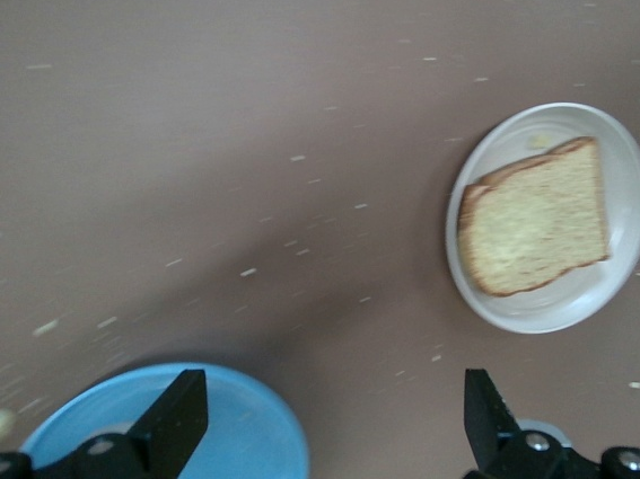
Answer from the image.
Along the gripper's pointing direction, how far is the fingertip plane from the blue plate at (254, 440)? 17.2 cm
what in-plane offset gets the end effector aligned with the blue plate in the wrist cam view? 7.8 cm left and 13.5 cm down
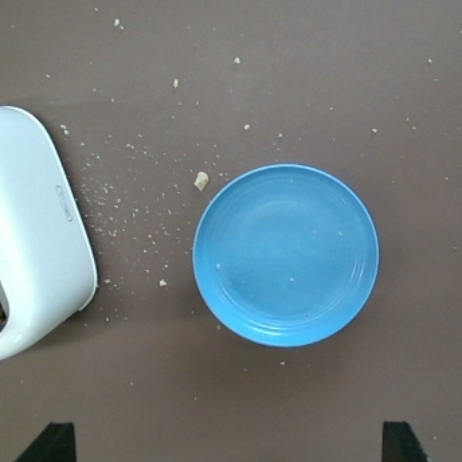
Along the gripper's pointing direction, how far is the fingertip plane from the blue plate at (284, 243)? 40.9 cm
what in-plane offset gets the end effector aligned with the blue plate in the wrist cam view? 3.2 cm right and 1.9 cm up
